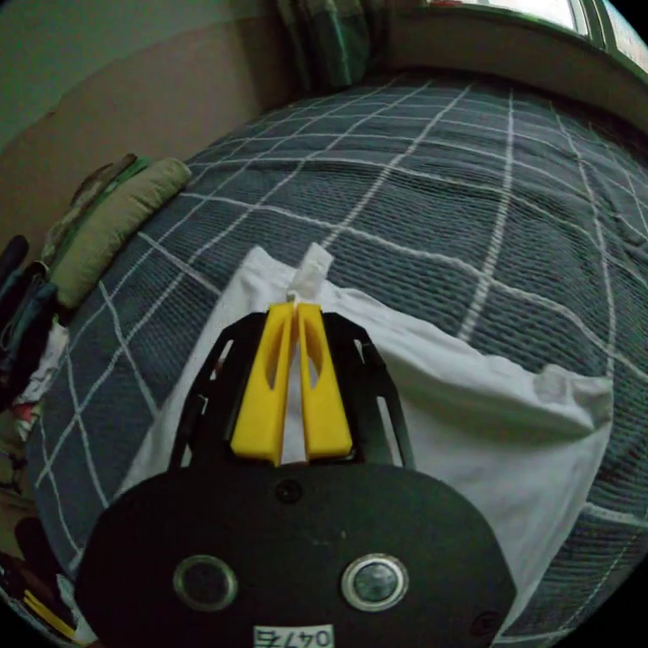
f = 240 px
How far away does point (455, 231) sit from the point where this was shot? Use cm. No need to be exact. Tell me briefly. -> The depth of point (455, 231) is 30cm.
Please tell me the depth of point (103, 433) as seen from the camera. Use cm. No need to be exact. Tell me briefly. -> Seen from the camera, point (103, 433) lies at a depth of 25cm.
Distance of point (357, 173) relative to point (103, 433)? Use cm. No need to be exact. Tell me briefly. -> The segment joining point (103, 433) and point (357, 173) has a length of 64cm.
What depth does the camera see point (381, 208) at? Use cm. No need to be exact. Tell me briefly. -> The camera is separated from point (381, 208) by 35cm.
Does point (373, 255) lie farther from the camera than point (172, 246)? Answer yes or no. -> No.
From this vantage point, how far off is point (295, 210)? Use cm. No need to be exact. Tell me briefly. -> In this image, the depth of point (295, 210) is roughly 39cm.
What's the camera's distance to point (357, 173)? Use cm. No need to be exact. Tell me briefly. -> The z-distance from the camera to point (357, 173) is 41cm.
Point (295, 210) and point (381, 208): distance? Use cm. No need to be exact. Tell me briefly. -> In the real scene, point (295, 210) and point (381, 208) are separated by 15cm, point to point.
